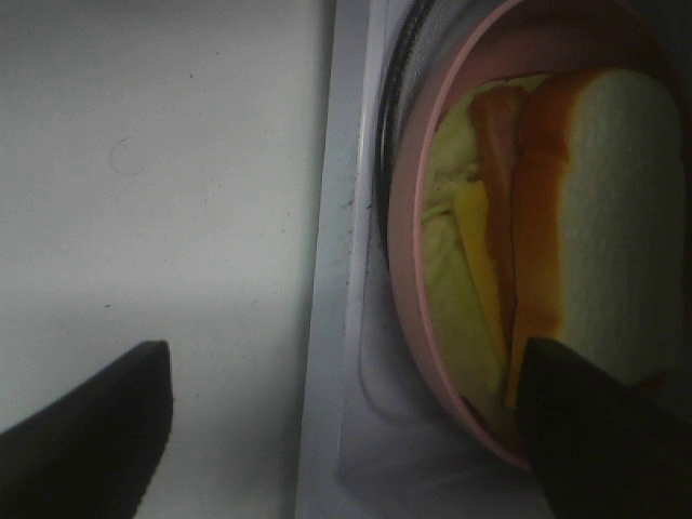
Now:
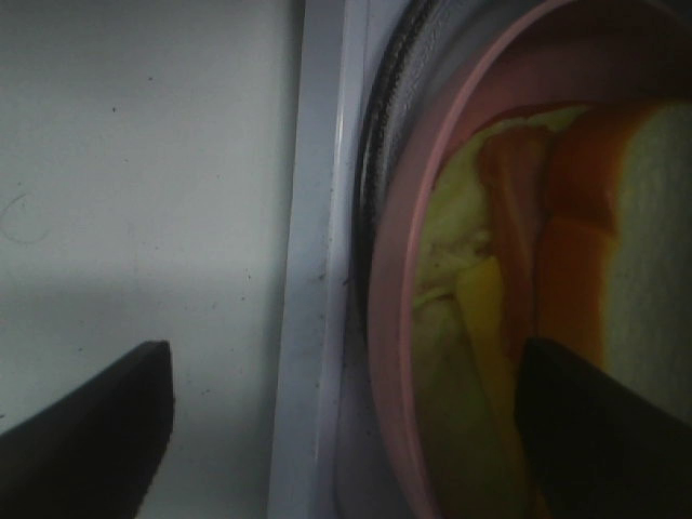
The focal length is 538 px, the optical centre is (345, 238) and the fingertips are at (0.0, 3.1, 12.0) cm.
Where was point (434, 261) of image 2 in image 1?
[436, 185]
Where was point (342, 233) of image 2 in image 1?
[366, 168]
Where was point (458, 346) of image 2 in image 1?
[454, 249]
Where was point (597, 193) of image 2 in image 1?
[556, 131]
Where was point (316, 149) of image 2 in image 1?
[346, 108]
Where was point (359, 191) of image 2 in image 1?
[380, 137]
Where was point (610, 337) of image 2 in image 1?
[564, 235]
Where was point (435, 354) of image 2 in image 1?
[436, 255]
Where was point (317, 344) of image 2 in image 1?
[346, 253]
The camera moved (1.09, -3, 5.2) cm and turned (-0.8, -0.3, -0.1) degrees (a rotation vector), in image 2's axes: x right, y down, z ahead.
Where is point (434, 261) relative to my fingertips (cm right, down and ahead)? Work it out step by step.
Same point in image 1: (436, 185)
Lens distortion: small
Without the rotation = (436, 185) rotated by (0.8, 0.3, 0.1) degrees = (439, 178)
Disparity in y = 178 - 261 = -83 px
Pixels from centre = 178 - 238 = -60 px
Depth = (focal length * move down - pixels from centre * move ahead) / disparity = (538 * (-3) - (-60) * 5.2) / (-83) = (-1614 - (-312)) / (-83) = -1302 / (-83) = 15.7 cm
Right of the camera = (x - centre x) * depth / focal length = (434 - 345) * 15.7 / 538 = 2.6 cm
Down from the camera = (y - centre y) * depth / focal length = (261 - 238) * 15.7 / 538 = 0.7 cm
Offset = (right, down, depth) - fingertips = (2.6, 0.7, 15.7) - (0.0, 3.1, 12.0) = (2.6, -2.4, 3.7) cm
Would the fingertips close on that exact spot? no
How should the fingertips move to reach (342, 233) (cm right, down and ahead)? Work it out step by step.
Same point in image 1: (366, 168)
Lens distortion: small
Without the rotation = (366, 168) rotated by (0.8, 0.3, 0.1) degrees = (369, 160)
Disparity in y = 160 - 233 = -73 px
Pixels from centre = 160 - 238 = -78 px
Depth = (focal length * move down - pixels from centre * move ahead) / disparity = (538 * (-3) - (-78) * 5.2) / (-73) = (-1614 - (-405.6)) / (-73) = -1208.4 / (-73) = 16.6 cm
Right of the camera = (x - centre x) * depth / focal length = (342 - 345) * 16.6 / 538 = -0.1 cm
Down from the camera = (y - centre y) * depth / focal length = (233 - 238) * 16.6 / 538 = -0.2 cm
Offset = (right, down, depth) - fingertips = (-0.1, -0.2, 16.6) - (0.0, 3.1, 12.0) = (-0.1, -3.3, 4.6) cm
Would the fingertips close on that exact spot? no
